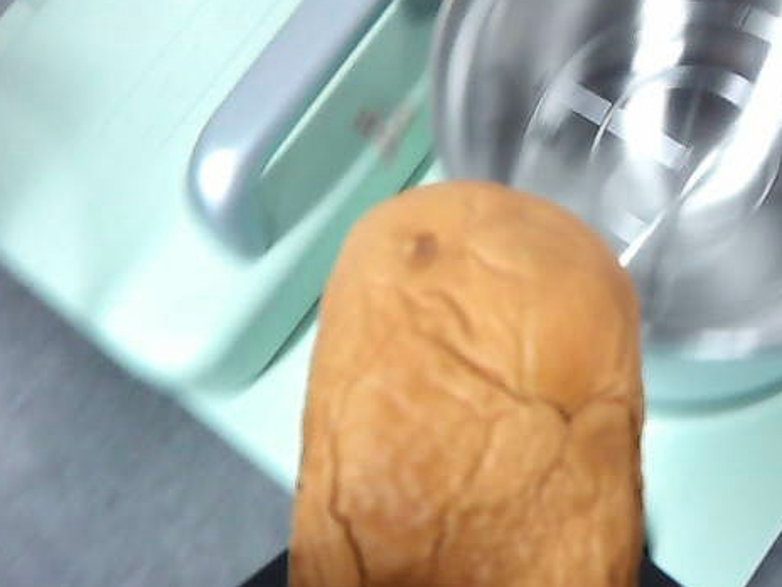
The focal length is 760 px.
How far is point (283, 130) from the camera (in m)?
0.242
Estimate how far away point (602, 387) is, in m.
0.093
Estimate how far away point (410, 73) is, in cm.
27.7
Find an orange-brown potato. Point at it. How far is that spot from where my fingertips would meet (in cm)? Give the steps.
Where the fingertips would meet: at (457, 560), depth ≈ 12.3 cm
Orange-brown potato: at (469, 525), depth ≈ 8.4 cm
Ahead = object depth − fingertip depth = 8.4 − 12.3 = -3.9 cm
Right of the fingertips ≈ 0.1 cm
Down from the fingertips ≈ -1.3 cm
Total distance = √(ahead² + right² + down²) = √((-3.9)² + 0.1² + (-1.3)²) = 4.1 cm
